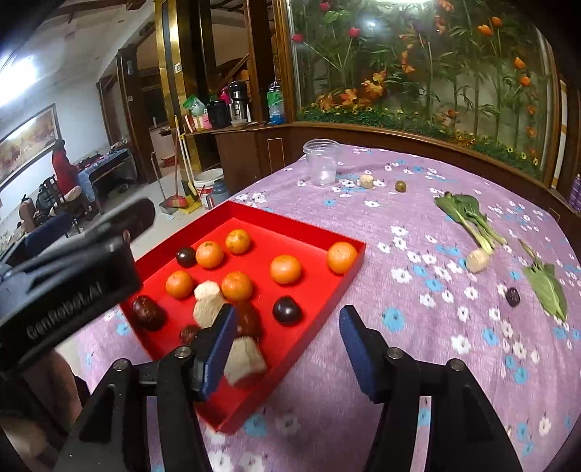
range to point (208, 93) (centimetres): 166.1
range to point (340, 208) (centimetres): 36.6
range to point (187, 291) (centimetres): 23.3
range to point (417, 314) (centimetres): 19.7
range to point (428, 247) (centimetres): 27.1
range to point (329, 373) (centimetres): 16.5
